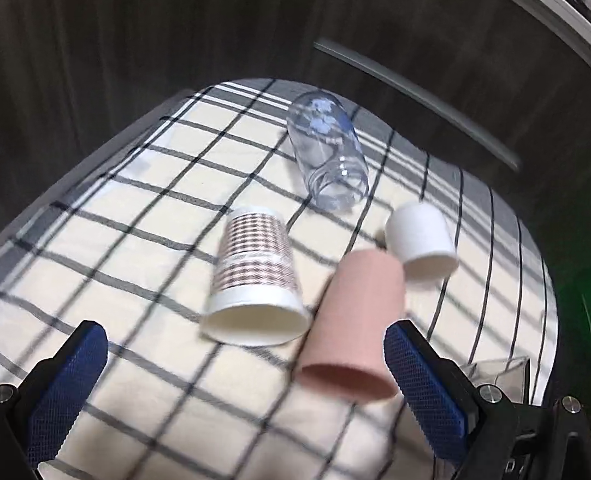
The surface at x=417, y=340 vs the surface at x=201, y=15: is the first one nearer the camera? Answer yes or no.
yes

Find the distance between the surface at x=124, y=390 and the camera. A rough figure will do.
20 centimeters

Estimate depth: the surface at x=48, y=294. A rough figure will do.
21 centimeters

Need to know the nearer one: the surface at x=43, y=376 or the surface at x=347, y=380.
the surface at x=43, y=376

